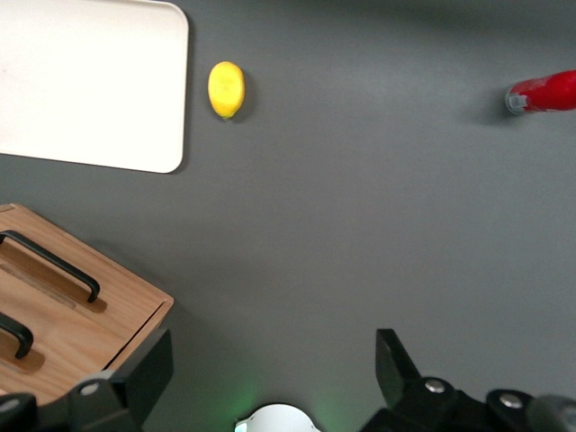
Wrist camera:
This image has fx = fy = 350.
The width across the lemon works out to 56 millimeters.
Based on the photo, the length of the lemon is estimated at 85 millimeters.
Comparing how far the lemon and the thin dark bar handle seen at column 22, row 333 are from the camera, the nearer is the thin dark bar handle.
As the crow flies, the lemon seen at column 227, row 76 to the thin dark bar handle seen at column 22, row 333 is 427 millimeters.
